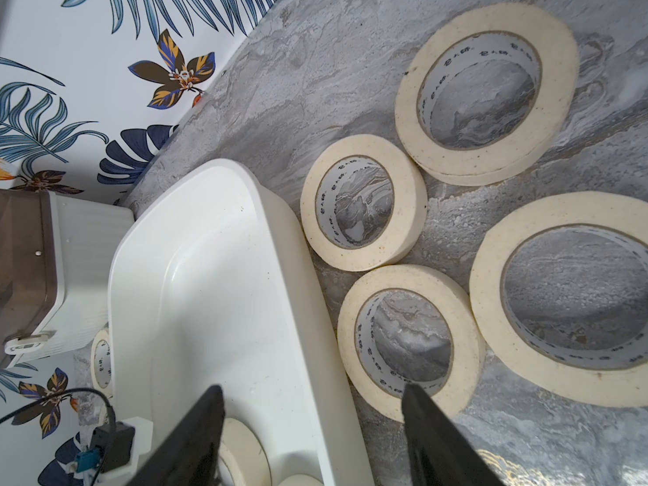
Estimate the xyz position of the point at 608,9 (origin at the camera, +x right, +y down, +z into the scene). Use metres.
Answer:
(0.195, -0.149, 0.204)

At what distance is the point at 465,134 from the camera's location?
0.252m

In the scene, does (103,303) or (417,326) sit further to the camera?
(103,303)

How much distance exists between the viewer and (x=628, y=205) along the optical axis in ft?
0.554

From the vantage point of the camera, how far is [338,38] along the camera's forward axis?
329mm

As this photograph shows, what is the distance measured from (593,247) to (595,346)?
61mm

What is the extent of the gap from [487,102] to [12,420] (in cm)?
105.2

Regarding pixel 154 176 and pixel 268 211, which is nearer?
pixel 268 211

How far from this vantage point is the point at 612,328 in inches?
7.84

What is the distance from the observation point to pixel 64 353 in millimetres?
748

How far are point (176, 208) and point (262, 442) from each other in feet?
0.949

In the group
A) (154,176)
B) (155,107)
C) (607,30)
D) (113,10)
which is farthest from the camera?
(154,176)

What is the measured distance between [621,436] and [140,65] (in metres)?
0.638

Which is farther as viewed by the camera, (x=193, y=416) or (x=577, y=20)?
(x=577, y=20)

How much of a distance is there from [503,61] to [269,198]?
22.2 cm

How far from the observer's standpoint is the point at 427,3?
0.274 m

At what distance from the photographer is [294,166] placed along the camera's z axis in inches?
13.88

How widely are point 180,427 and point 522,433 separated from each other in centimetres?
24.9

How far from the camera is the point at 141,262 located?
1.476ft

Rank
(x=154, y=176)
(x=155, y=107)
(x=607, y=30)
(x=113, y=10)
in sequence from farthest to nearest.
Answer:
(x=154, y=176)
(x=155, y=107)
(x=113, y=10)
(x=607, y=30)

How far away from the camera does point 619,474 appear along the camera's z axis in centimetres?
19.5

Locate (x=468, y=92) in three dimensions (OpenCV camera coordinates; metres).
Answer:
(0.122, -0.120, 0.251)

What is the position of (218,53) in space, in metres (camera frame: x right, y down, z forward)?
(-0.166, -0.277, 0.451)
